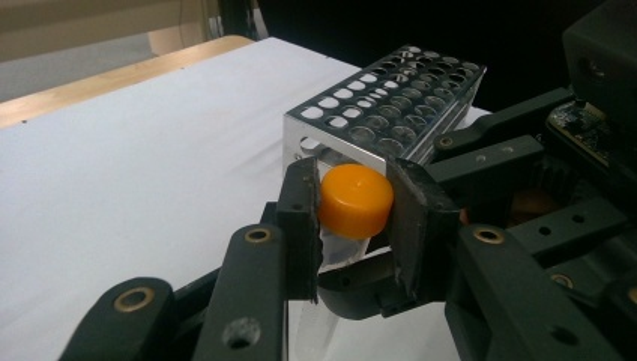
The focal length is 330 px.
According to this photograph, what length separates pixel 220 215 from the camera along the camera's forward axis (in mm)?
273

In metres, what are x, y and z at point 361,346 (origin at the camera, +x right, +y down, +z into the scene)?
(0.027, 0.104, 0.203)

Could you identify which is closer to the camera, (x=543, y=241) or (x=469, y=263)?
(x=469, y=263)

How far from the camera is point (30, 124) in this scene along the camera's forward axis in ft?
1.126

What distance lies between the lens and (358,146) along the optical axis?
0.783 ft

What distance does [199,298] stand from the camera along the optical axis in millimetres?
70

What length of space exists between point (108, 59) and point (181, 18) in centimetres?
77.3

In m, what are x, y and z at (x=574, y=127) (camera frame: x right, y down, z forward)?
(0.090, -0.019, 0.113)

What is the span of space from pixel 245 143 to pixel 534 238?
0.297m

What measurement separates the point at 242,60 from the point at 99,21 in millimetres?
1242

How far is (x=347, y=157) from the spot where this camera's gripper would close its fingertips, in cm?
14.7

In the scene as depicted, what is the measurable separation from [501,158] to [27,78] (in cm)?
237.7

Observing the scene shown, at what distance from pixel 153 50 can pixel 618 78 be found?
8.279 ft

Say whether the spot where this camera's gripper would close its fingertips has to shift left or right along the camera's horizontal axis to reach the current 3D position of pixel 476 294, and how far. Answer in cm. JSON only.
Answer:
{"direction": "right", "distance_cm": 2.0}

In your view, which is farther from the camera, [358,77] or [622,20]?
[358,77]

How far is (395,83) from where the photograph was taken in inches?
12.61

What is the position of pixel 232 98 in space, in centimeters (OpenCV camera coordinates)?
(-11.2, -10.7, 42.2)

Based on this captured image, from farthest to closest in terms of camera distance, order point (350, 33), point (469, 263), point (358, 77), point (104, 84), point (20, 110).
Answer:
point (350, 33), point (104, 84), point (20, 110), point (358, 77), point (469, 263)

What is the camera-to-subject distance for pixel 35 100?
414 millimetres

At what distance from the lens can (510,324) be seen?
50mm

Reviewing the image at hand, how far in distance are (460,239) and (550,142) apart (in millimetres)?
76

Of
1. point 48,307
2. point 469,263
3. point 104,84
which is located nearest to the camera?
point 469,263

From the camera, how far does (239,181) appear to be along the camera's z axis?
1.004ft

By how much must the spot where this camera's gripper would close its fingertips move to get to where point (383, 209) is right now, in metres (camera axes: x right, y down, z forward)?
(0.010, 0.007, -0.015)

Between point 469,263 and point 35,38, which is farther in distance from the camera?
point 35,38

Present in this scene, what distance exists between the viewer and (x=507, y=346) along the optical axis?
50 millimetres

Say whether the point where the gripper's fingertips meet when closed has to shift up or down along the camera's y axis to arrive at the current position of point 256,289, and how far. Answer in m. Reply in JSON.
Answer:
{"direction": "down", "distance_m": 0.017}
